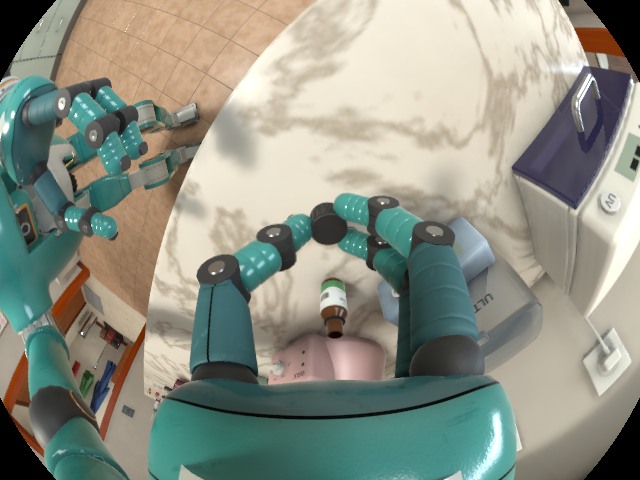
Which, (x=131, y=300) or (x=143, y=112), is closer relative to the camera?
(x=143, y=112)

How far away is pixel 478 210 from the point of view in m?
0.196

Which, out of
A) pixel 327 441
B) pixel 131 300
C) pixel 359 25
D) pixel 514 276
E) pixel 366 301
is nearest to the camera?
pixel 327 441

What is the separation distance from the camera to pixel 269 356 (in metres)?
0.362

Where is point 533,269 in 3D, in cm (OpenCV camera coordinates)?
(39.4, 5.4, 25.4)

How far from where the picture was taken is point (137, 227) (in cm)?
115.8

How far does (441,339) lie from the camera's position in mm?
39

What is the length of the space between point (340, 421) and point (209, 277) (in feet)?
0.241

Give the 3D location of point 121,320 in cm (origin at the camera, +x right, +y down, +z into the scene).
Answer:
(-279.2, 113.2, 194.8)

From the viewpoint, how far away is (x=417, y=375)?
0.037 meters

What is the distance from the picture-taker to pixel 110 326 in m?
2.129

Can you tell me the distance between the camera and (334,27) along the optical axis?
0.360 feet

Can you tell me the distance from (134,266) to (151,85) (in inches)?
56.82

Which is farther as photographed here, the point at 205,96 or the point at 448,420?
the point at 205,96

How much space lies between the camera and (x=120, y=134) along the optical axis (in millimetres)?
78

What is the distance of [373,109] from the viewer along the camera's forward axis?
0.149 meters

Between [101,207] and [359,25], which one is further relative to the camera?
[101,207]

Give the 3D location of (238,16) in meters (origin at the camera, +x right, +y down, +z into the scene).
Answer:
(-0.376, -1.031, 0.549)

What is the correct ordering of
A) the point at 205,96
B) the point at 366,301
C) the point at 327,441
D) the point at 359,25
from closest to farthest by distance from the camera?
the point at 327,441 < the point at 359,25 < the point at 366,301 < the point at 205,96

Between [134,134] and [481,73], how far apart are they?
0.283m

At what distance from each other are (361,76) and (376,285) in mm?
224

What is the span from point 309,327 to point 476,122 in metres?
0.333

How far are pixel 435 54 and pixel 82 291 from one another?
4095mm
